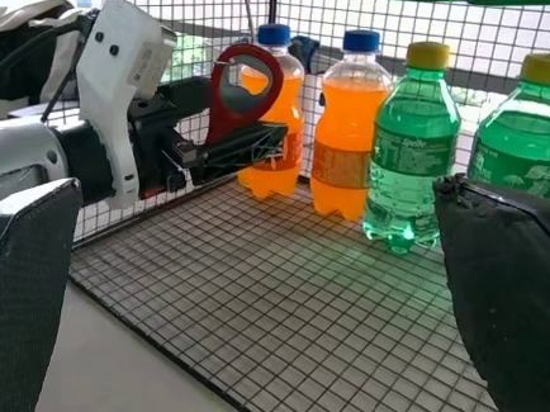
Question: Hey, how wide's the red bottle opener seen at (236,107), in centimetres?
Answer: 4.1 cm

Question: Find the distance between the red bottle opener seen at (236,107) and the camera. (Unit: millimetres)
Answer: 315 mm

